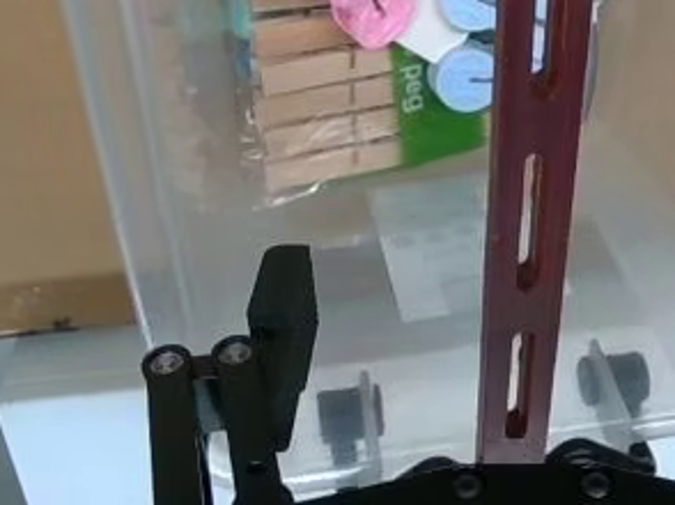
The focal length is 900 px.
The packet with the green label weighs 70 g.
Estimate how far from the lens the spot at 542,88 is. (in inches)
about 7.1 in

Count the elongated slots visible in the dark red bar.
There are three slots visible in the dark red bar.

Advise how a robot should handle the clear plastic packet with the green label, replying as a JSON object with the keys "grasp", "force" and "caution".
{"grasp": "pinch the packet by an accessible edge", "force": "gentle but firm", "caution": "the thin plastic may slip or tear"}

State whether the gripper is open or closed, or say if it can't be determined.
It appears open.

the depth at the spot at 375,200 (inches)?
about 14.0 in

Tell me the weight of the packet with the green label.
The packet with the green label weighs 70 g.

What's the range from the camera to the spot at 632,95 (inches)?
about 14.4 in

